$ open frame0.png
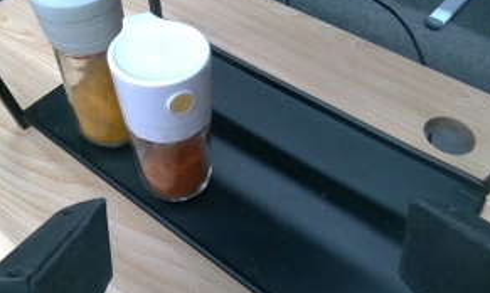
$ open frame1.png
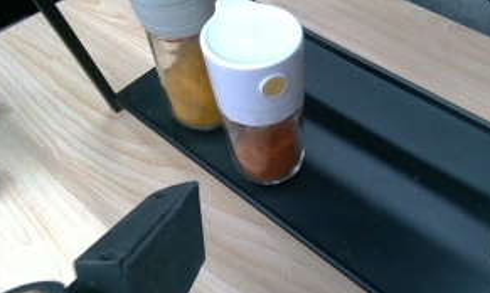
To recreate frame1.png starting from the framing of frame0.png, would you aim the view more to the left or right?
left
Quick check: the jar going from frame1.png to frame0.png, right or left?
left
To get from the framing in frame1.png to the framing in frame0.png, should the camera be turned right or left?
right
